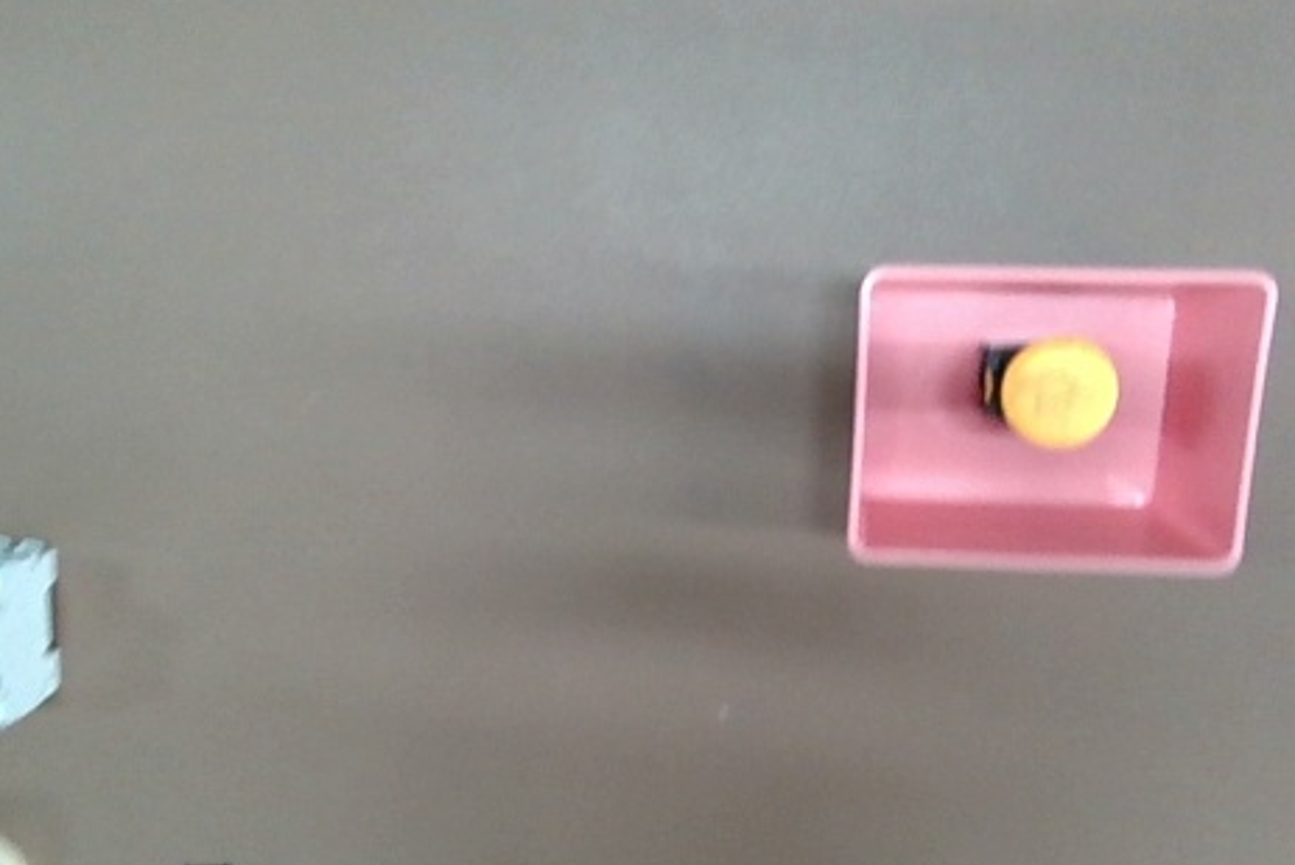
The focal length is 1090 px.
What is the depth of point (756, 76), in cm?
44.5
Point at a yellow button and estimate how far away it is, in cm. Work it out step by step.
Pixel: (1061, 384)
Endpoints: (999, 393), (1117, 393)
Apparent size = 1117 − 999 = 118 px
Real size ≈ 4.0 cm
Depth = focal length × real size / apparent size = 1090 × 4.0 / 118 = 36.9 cm
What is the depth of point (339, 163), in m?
0.468
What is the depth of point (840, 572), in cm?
48.6
